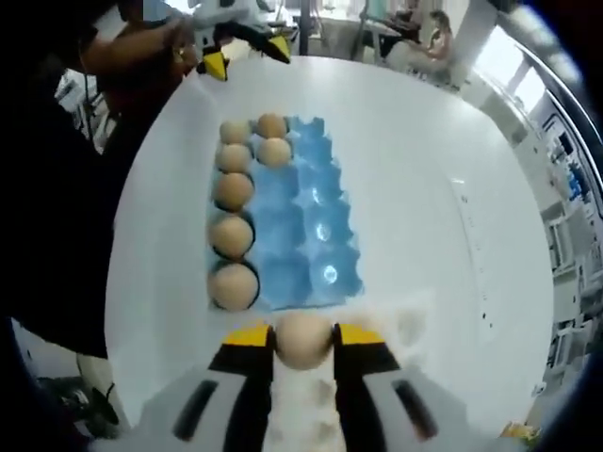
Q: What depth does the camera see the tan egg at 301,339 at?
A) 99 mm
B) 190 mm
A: A
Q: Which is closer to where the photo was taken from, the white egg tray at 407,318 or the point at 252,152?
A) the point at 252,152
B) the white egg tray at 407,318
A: B
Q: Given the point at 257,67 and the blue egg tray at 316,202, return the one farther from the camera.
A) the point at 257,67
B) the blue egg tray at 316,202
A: A
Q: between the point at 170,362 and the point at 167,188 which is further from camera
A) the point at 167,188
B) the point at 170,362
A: A
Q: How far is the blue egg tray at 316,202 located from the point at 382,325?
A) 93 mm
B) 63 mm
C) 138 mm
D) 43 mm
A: C
